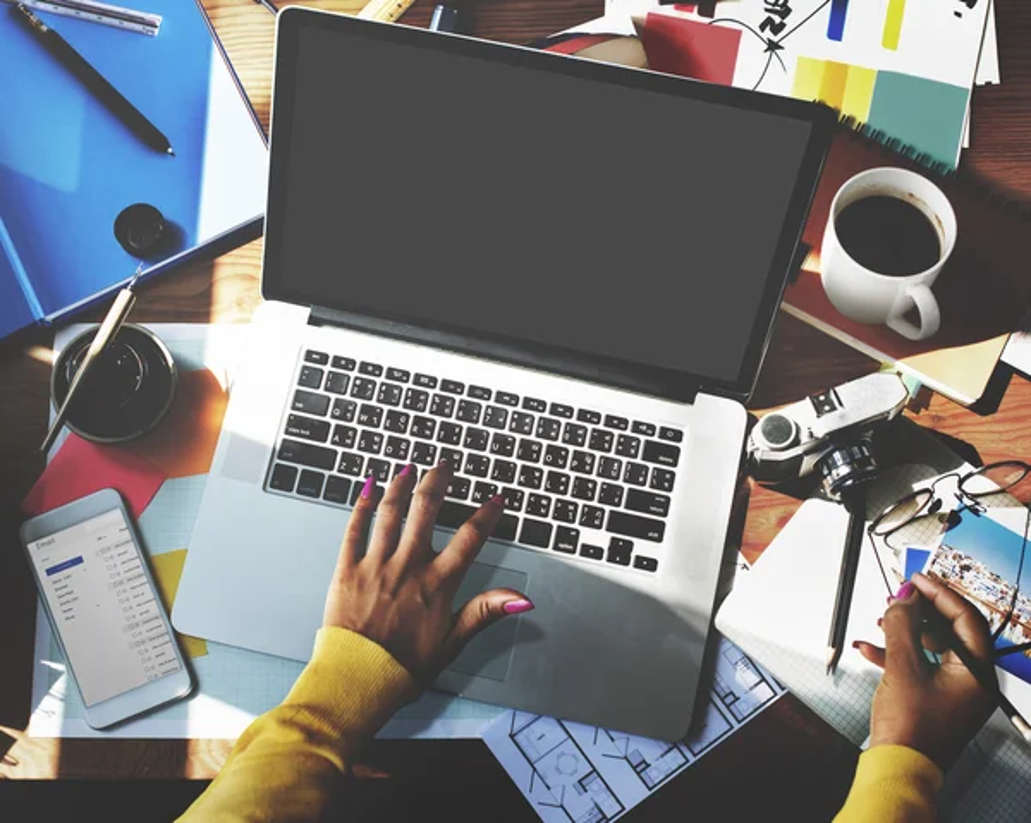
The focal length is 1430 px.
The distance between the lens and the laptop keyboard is 95 centimeters.
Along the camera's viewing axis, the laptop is 95 centimeters out.
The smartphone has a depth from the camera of 97 centimeters.
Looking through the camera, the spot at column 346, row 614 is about 93 centimeters away.
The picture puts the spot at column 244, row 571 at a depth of 95 centimeters.
